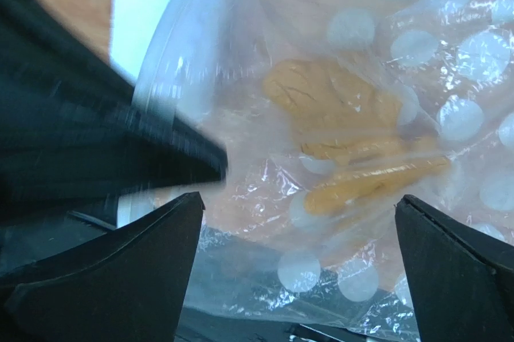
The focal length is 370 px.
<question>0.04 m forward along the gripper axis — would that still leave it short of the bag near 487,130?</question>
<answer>yes</answer>
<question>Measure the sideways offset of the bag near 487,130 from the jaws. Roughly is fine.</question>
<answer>right: 0.13 m</answer>
